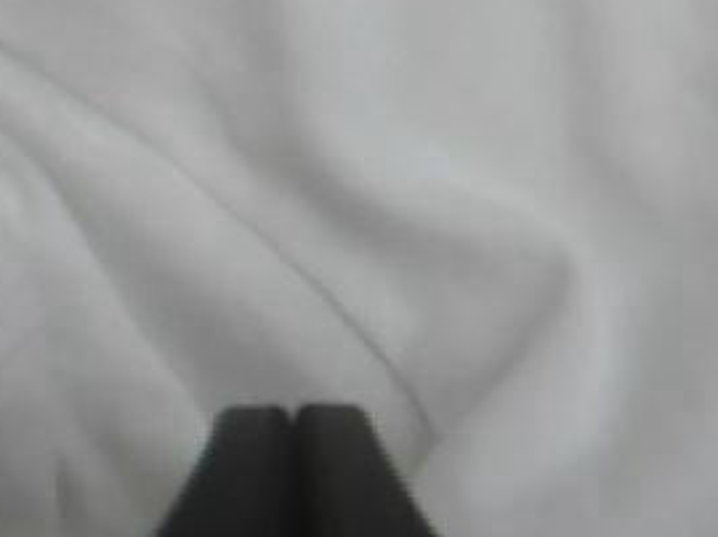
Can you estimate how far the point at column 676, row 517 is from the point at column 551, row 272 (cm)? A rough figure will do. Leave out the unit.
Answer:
3
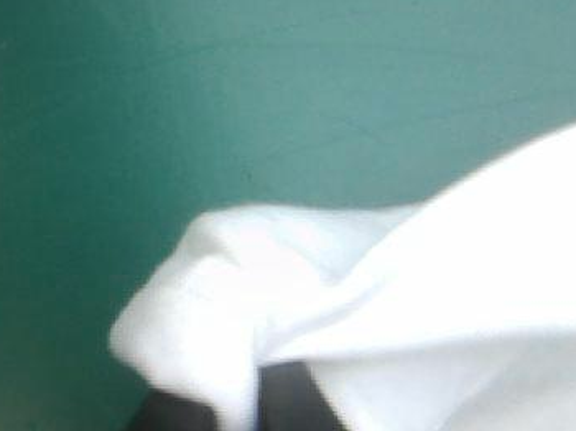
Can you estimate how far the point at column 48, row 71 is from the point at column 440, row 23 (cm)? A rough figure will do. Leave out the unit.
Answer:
13
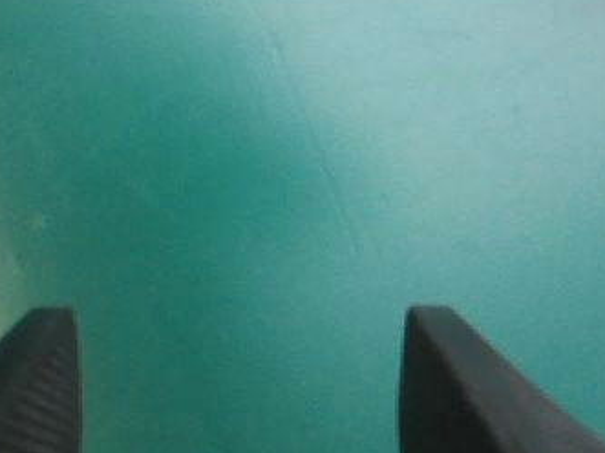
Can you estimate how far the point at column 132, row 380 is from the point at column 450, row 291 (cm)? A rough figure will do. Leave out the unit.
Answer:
9
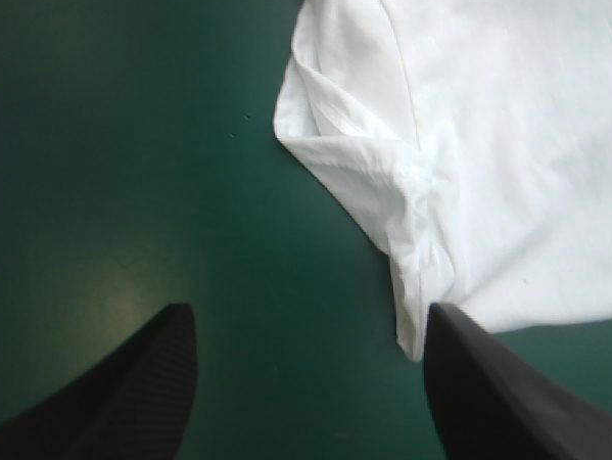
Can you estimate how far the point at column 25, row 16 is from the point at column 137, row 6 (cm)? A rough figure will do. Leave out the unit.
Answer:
7
